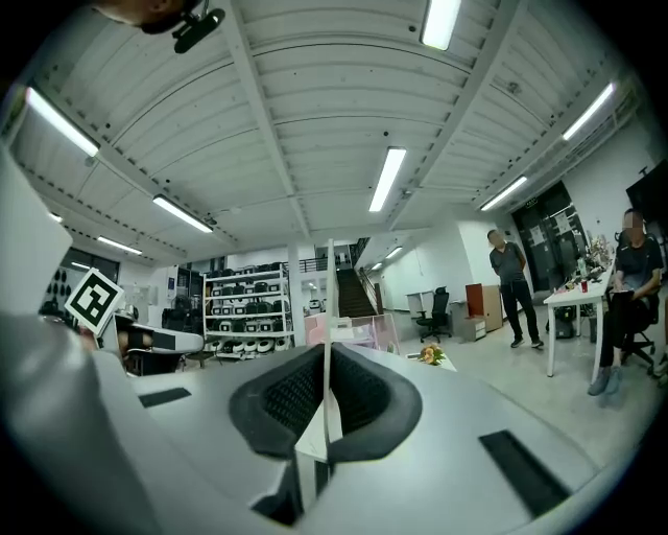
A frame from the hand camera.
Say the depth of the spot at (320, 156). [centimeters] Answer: 177.0 cm.
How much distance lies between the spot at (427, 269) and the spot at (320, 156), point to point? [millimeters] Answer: 3894 mm.
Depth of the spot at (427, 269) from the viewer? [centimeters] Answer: 402.6 cm.
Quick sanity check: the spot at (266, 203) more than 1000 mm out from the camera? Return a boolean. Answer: True
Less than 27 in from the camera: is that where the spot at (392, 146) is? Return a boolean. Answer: False
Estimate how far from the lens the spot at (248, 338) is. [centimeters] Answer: 307.6 cm.
